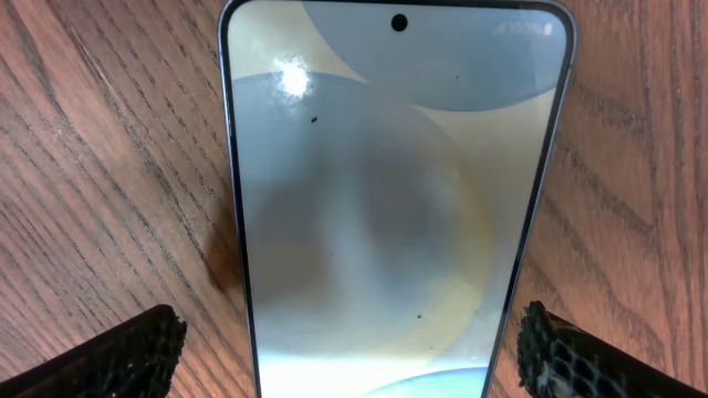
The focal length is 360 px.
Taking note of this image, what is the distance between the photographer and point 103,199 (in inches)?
3.88

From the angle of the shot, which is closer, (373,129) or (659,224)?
(373,129)

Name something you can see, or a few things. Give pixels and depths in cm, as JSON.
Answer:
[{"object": "phone", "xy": [386, 199], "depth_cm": 9.0}]

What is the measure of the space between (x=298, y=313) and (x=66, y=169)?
0.07m

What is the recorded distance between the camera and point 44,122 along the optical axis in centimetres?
9.0

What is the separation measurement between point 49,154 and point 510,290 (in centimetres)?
13.1

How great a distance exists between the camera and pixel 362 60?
0.08 meters

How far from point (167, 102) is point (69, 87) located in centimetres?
2.4

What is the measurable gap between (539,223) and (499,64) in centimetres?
5.0

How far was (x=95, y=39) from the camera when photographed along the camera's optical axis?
0.08 m

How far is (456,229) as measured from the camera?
94 mm

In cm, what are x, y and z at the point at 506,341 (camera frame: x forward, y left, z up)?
(12.1, -5.1, -4.8)

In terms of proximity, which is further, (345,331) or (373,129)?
(345,331)

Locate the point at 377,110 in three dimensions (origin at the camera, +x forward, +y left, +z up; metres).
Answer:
(0.082, -0.005, 0.020)

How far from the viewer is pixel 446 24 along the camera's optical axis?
0.07m

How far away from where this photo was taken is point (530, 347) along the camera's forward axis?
97mm

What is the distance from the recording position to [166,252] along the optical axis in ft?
0.35
